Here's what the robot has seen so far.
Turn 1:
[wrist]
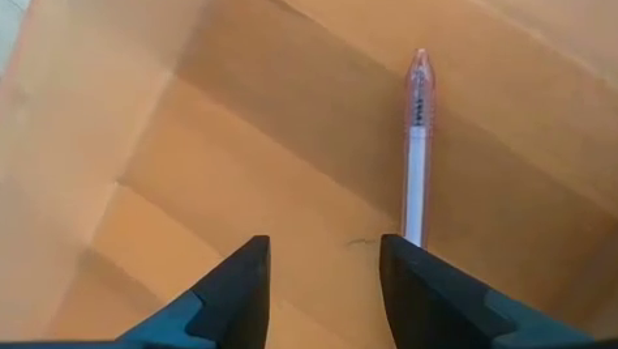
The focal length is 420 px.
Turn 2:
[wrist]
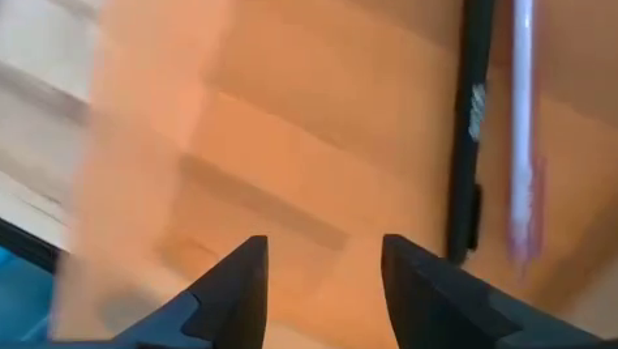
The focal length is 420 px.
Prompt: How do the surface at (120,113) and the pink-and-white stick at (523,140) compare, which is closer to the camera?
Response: pink-and-white stick at (523,140)

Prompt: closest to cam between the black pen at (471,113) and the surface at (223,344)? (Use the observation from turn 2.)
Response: surface at (223,344)

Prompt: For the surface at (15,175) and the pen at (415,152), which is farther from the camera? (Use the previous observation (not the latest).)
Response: surface at (15,175)

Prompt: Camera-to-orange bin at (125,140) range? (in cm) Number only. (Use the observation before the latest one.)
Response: 17.4

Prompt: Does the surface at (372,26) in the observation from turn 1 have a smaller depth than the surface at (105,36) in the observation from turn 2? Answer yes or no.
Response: Yes.

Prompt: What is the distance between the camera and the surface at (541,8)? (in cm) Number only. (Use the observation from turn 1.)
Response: 14.2

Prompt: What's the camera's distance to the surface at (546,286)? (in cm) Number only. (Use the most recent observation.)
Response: 18.7

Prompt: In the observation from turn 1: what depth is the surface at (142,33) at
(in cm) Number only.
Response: 16.5

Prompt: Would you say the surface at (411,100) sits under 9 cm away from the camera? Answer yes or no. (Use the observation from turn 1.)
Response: No.

